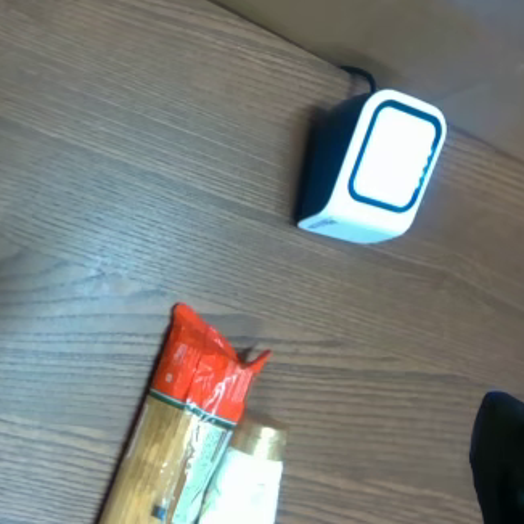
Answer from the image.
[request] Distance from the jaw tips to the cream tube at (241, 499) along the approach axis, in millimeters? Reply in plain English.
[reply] Looking down the gripper's axis, the fingertips are behind the cream tube at (241, 499) by 201 mm.
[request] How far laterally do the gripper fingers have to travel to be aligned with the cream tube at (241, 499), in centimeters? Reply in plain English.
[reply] Relative to the jaws, the side-to-side position of the cream tube at (241, 499) is 4.2 cm to the right.
